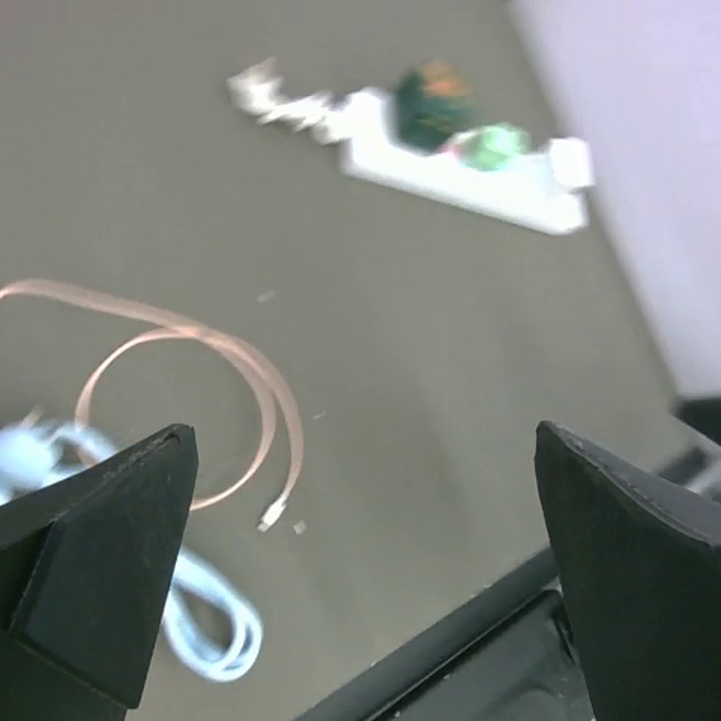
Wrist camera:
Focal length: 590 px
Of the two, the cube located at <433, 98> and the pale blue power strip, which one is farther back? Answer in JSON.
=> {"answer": "cube"}
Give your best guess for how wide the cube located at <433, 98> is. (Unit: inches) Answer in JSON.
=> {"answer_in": 3.0}
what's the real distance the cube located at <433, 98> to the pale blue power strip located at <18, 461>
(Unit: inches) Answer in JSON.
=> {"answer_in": 17.4}
